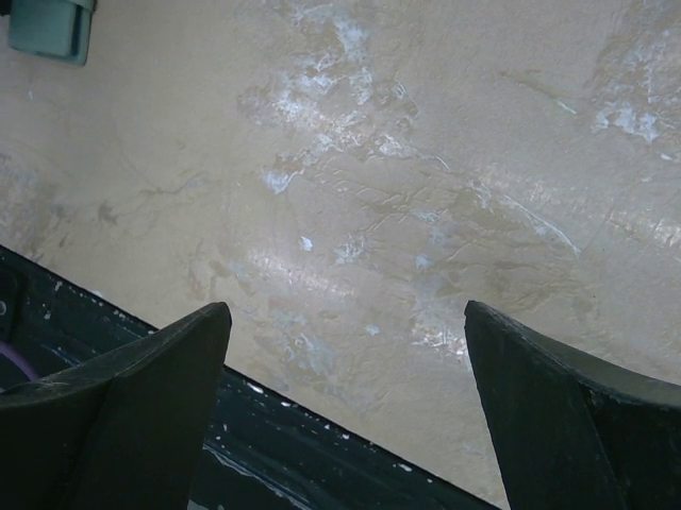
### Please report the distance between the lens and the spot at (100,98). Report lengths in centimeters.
That's 33.2 centimeters.

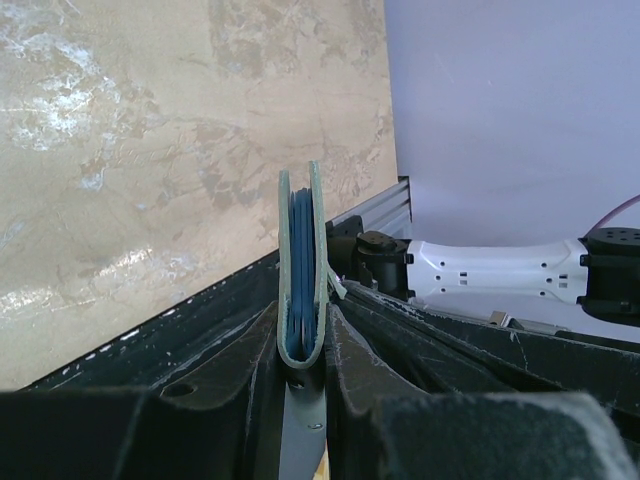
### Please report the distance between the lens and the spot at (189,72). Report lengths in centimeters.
That's 39.1 centimeters.

